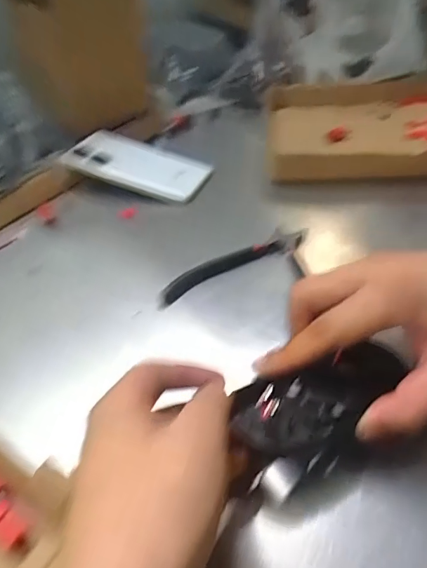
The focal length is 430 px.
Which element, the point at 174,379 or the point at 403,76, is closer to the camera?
the point at 174,379

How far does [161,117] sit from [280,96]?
0.179 metres

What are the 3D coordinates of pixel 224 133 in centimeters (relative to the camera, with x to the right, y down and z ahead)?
(1.7, -24.3, 68.8)

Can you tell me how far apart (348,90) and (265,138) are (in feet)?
0.461

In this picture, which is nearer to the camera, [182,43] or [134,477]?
[134,477]

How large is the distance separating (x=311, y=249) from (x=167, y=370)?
0.328 metres

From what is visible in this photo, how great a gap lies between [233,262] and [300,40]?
56.2 cm

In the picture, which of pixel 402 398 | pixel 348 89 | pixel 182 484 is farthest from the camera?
pixel 348 89

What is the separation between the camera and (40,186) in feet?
1.573

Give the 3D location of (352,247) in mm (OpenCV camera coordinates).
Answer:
(166, -43, 510)

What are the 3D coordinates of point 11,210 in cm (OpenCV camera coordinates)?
(-22.6, -8.2, 47.5)

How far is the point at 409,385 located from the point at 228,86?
575 mm

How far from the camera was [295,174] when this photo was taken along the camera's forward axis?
47.6cm

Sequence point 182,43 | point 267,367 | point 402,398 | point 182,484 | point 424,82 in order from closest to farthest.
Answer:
1. point 182,484
2. point 402,398
3. point 267,367
4. point 424,82
5. point 182,43

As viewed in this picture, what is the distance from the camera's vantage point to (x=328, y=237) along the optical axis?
508 mm

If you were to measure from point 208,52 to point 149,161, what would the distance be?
0.377 metres

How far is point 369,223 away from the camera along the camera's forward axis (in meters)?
0.492

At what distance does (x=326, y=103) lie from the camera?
0.632 m

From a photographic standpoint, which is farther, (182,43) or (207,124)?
(182,43)

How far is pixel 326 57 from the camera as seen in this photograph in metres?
0.778

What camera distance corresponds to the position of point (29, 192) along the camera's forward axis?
0.477m

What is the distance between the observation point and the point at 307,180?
48.2 centimetres

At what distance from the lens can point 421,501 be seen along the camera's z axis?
0.259 meters
